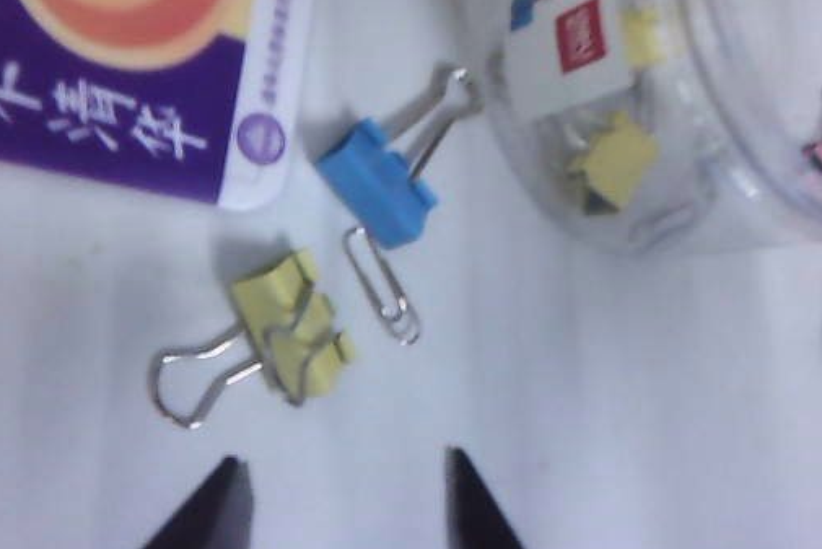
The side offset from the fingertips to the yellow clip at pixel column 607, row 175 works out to 52 mm right.
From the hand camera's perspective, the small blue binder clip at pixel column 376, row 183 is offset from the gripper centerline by 4 mm up.
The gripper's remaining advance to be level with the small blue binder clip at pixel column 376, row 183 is 70 mm.
